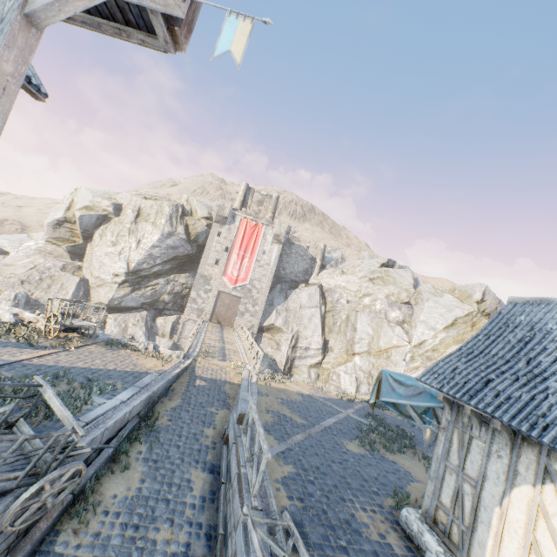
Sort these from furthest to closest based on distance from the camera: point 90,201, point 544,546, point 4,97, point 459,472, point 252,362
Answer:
point 90,201, point 252,362, point 459,472, point 544,546, point 4,97

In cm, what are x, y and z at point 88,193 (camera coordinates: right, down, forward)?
(-2435, -1086, 3566)

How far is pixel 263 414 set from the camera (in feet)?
36.2

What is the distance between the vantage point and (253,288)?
115ft

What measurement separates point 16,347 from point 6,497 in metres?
8.10

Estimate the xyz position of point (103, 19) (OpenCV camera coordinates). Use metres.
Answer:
(-2.08, -3.08, 3.31)

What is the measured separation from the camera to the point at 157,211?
34.5 meters

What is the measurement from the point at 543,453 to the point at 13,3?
9.12 meters

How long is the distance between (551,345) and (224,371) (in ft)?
44.8

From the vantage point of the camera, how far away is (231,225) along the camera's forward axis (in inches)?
1364

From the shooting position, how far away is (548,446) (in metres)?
4.44

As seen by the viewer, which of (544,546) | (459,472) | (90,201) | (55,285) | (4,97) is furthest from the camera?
(90,201)

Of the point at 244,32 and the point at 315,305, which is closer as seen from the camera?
the point at 244,32

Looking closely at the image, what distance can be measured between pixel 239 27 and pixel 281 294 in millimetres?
35309

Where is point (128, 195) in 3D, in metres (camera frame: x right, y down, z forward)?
(-19.78, -10.95, 36.69)

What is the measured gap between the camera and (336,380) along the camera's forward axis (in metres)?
29.1

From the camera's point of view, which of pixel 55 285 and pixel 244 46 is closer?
pixel 244 46

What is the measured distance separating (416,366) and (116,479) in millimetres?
25275

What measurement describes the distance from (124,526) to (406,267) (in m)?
48.8

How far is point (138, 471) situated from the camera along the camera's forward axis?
7977 millimetres

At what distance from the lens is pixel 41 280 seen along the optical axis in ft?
99.2

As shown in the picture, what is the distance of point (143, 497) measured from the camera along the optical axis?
729 centimetres

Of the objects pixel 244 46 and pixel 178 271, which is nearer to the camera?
pixel 244 46
